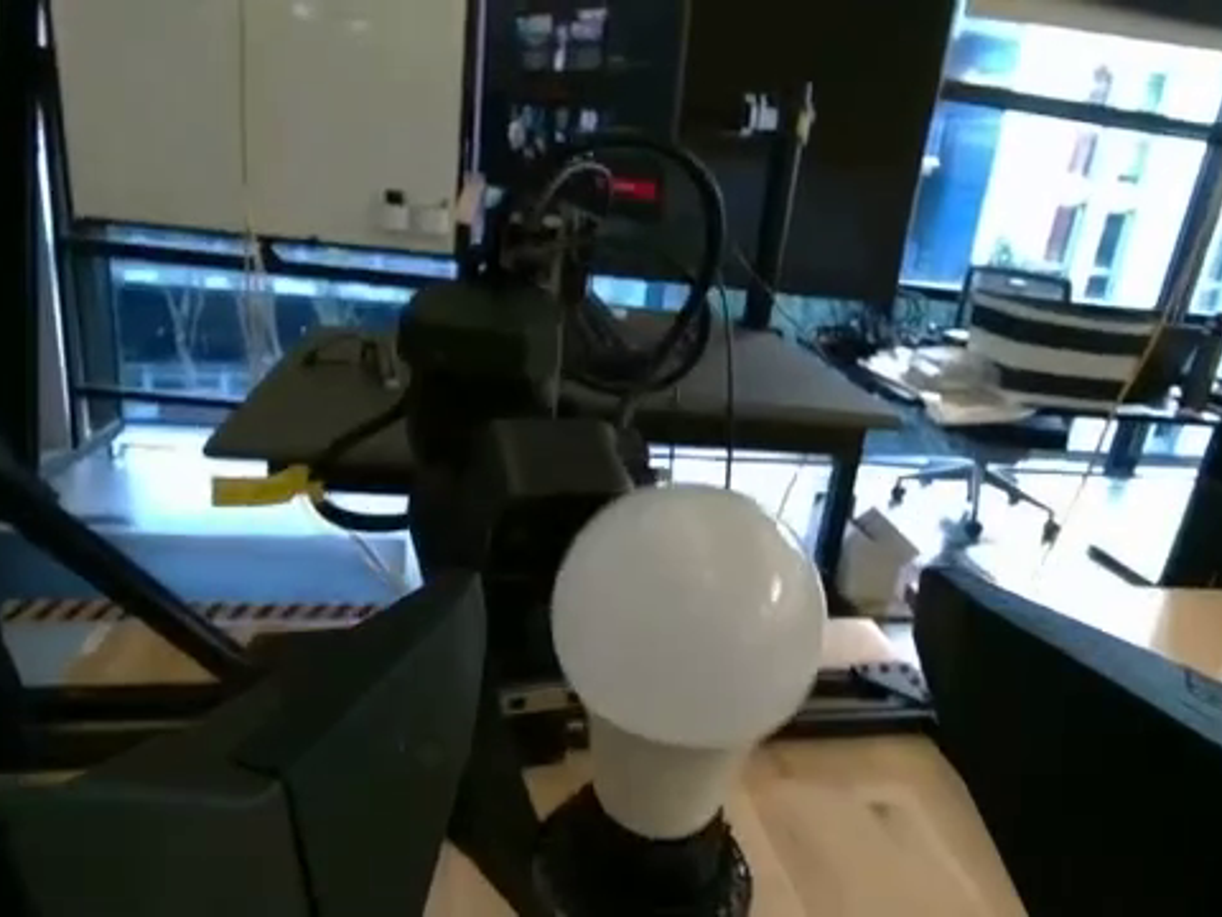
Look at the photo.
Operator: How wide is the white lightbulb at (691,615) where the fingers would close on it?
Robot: 5.5 cm
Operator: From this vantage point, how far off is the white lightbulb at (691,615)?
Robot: 16.3 cm
